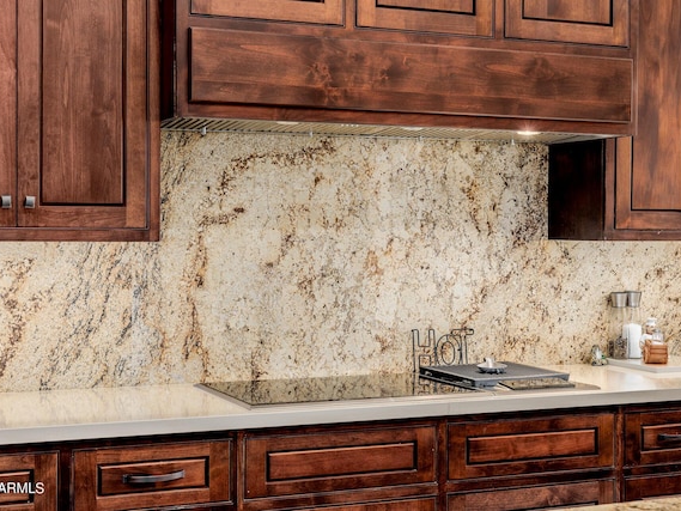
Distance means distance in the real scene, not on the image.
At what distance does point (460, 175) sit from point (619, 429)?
106 cm

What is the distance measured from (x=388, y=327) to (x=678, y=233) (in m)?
1.09

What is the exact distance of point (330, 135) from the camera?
339 centimetres

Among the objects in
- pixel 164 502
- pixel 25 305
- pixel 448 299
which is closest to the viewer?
pixel 164 502

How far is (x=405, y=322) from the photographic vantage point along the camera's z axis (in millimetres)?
3515

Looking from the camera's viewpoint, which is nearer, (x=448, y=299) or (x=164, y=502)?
(x=164, y=502)

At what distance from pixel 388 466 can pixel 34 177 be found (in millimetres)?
1274

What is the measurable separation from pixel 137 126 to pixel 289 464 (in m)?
1.04

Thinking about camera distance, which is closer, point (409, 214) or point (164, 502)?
point (164, 502)

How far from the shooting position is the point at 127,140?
2.79 meters

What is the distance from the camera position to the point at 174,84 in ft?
9.08

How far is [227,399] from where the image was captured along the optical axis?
9.46ft

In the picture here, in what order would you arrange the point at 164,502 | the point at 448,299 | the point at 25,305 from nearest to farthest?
1. the point at 164,502
2. the point at 25,305
3. the point at 448,299

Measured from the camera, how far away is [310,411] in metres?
2.70

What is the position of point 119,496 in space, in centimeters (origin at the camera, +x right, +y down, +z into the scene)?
(-57, 62, 253)

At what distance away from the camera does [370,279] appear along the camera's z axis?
3461 mm

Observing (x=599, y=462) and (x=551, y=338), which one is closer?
(x=599, y=462)

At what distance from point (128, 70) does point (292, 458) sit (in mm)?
1179

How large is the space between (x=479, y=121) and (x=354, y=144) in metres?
0.50

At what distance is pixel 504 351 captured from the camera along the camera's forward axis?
3.66 meters

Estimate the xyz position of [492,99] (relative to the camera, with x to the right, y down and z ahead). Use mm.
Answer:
(479, -490, 3108)

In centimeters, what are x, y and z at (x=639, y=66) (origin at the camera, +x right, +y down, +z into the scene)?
(105, -66, 345)

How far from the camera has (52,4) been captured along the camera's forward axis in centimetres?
270
